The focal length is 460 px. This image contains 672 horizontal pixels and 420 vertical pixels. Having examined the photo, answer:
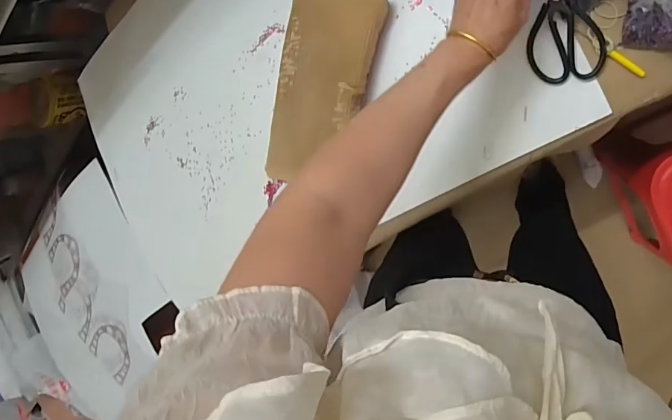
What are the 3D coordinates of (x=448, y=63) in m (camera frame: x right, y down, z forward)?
(0.101, -0.140, 0.406)

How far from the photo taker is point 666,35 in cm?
40.5

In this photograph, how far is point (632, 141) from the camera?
0.92 metres

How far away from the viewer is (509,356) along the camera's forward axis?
0.24m

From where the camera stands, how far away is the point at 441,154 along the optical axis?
1.954 ft

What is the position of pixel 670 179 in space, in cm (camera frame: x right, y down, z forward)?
(61.4, -6.2, 68.0)

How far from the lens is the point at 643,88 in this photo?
0.46 metres

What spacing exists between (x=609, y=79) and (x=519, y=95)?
0.12m

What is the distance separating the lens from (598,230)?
115.6 cm

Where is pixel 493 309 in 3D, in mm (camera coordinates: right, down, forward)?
(110, 72, 306)

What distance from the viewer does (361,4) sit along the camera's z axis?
0.56 m

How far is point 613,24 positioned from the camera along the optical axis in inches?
18.10

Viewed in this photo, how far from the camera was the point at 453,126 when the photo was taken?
0.58 metres
